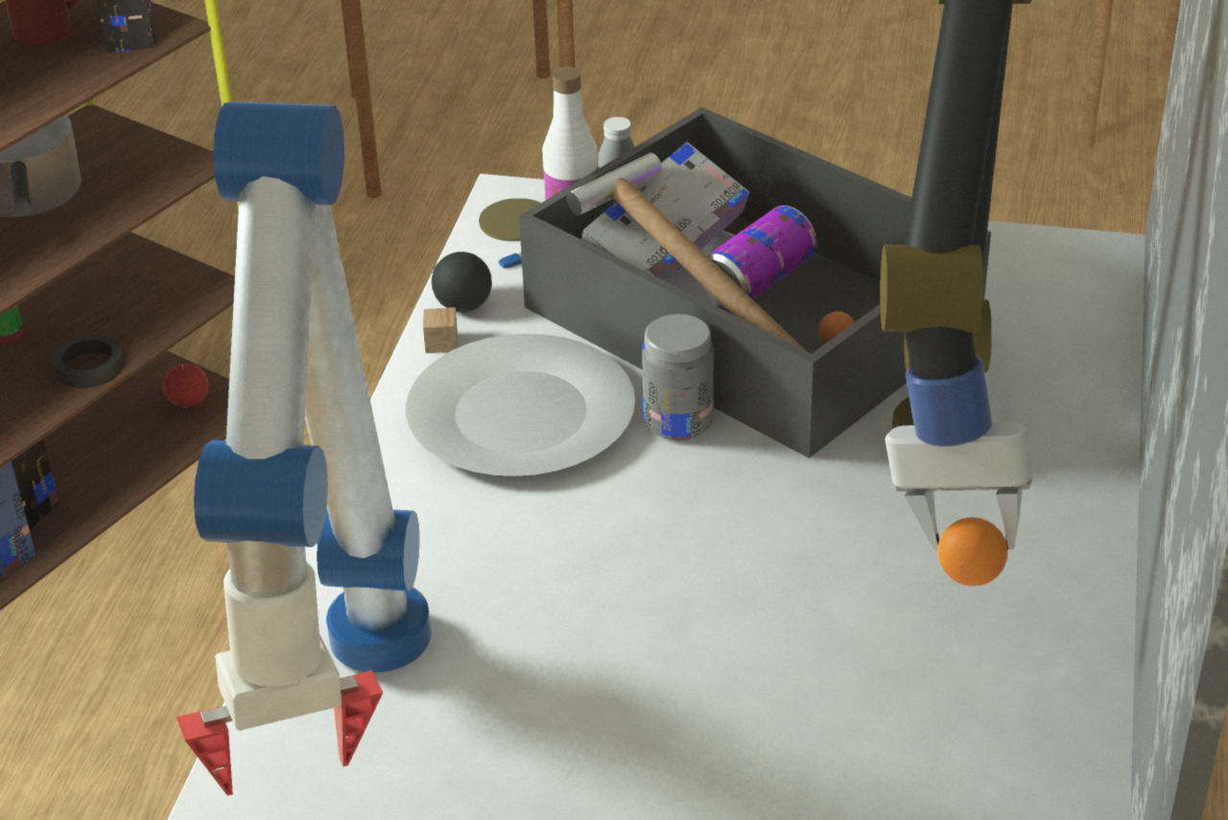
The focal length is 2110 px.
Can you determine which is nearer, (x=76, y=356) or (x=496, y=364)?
(x=496, y=364)

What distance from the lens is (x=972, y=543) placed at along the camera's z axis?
1.794 metres

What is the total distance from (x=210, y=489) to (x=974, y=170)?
0.681 metres

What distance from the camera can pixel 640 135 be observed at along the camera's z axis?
4.148m

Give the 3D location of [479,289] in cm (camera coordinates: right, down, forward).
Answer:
(-14.6, -13.1, 229.7)

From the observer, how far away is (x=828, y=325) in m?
2.235

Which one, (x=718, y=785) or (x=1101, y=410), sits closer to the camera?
(x=718, y=785)

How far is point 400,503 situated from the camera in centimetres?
208.2

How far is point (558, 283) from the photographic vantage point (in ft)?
7.454

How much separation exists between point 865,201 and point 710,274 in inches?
9.34

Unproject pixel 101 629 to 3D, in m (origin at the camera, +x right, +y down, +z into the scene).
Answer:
(-0.750, 0.321, 3.094)

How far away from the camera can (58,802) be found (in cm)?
283.5

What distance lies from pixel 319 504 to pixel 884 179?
2657 millimetres

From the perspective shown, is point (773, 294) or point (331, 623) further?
point (773, 294)

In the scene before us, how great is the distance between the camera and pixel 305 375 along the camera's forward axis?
1.488 m

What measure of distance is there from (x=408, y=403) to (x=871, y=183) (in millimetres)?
559

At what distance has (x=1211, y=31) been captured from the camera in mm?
1813
